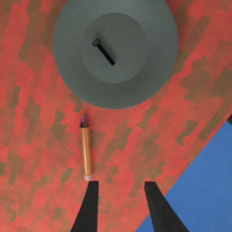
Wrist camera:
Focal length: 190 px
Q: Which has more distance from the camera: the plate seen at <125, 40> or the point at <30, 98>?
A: The point at <30, 98>.
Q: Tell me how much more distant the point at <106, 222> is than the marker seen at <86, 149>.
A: ~10.3 cm.
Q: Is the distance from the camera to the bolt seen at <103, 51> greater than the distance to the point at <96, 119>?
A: Nope.
